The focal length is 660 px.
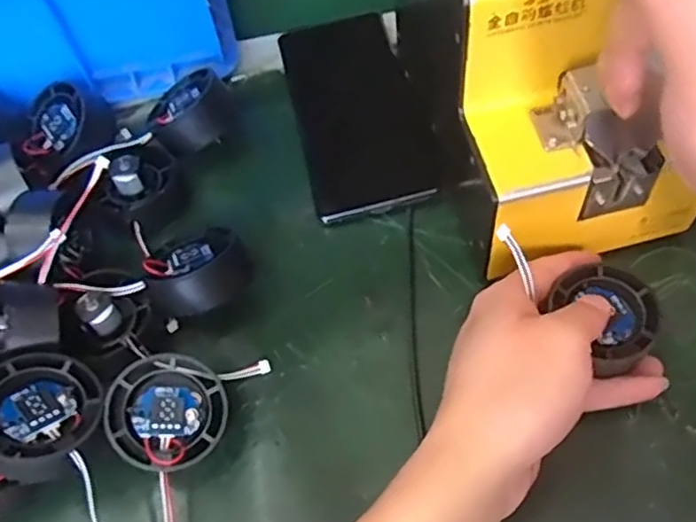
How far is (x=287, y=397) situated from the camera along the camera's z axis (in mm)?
330

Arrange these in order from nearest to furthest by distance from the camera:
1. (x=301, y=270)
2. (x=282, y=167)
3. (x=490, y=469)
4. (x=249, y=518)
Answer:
1. (x=490, y=469)
2. (x=249, y=518)
3. (x=301, y=270)
4. (x=282, y=167)

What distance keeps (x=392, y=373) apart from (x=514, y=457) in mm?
108

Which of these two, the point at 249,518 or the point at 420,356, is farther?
the point at 420,356

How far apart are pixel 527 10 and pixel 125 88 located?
278 mm

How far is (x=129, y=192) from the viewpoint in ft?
1.292

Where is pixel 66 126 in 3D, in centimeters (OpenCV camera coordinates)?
(-16.7, -7.9, 41.5)

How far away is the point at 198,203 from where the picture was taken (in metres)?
0.422

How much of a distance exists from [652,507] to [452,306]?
0.140 metres

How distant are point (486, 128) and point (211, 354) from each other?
7.18 inches

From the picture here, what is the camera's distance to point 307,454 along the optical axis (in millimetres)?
312

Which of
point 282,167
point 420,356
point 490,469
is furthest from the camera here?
point 282,167

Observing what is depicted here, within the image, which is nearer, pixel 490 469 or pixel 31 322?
pixel 490 469

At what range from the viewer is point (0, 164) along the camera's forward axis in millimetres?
376

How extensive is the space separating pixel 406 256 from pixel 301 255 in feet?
0.199

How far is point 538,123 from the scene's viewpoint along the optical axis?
313 mm

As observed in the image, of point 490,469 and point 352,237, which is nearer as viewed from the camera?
point 490,469

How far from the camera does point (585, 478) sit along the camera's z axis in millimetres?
305

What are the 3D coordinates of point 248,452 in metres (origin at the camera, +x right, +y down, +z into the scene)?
(-0.048, 0.094, 0.320)

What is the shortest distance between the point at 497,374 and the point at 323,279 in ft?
0.484

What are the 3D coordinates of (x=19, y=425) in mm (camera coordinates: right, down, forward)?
(-140, 71, 290)

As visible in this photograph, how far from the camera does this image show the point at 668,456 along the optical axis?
0.293 metres

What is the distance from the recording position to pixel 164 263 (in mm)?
360
